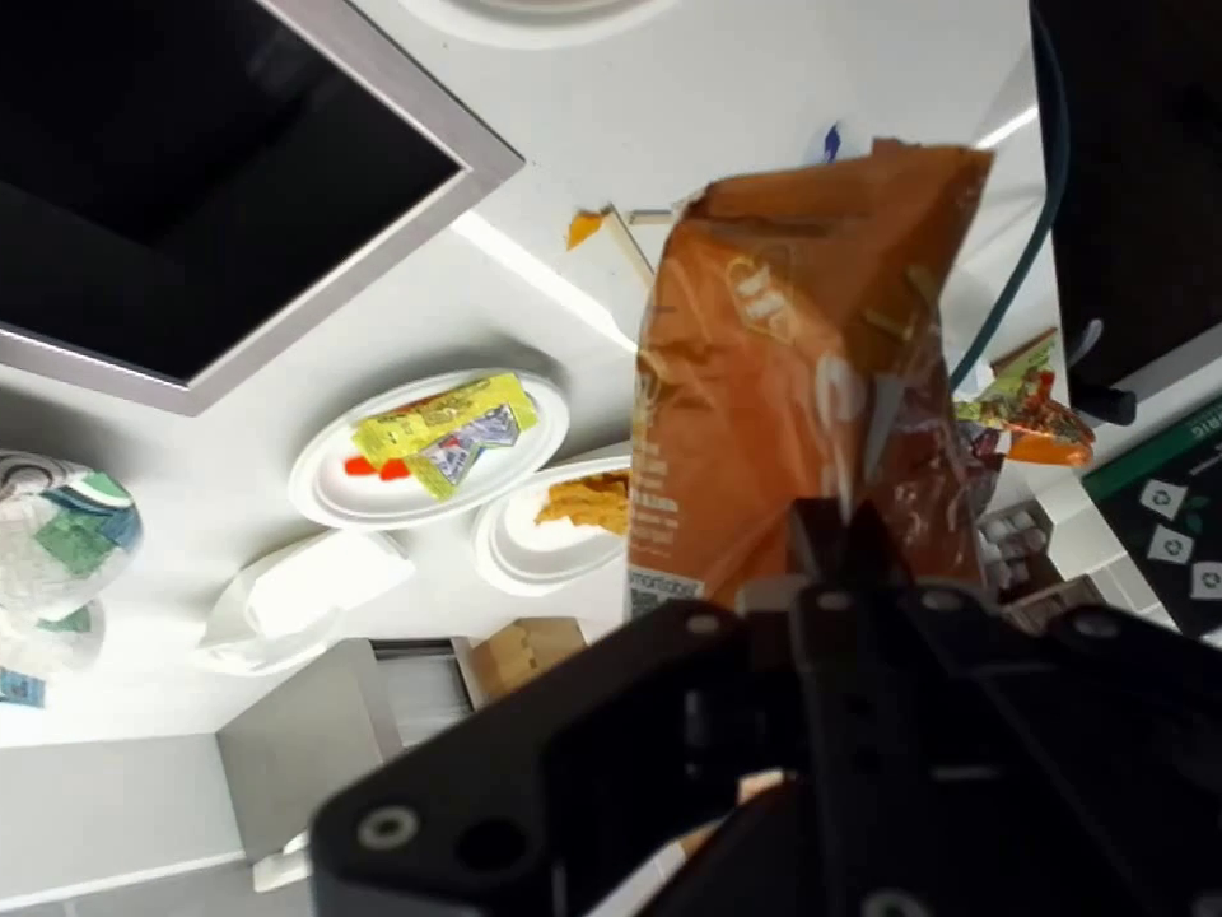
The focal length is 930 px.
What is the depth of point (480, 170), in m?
0.353
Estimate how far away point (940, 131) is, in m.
0.453
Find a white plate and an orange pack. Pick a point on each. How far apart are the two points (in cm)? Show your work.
White plate: at (367, 504), depth ≈ 51.9 cm
Orange pack: at (791, 373), depth ≈ 15.9 cm
Difference in the image plane ≈ 18.9 cm
Depth difference = 51.9 − 15.9 = 36.0 cm
Total distance = √(difference in the image plane² + depth difference²) = √(18.9² + 36.0²) = 40.7 cm
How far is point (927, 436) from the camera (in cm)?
16.6
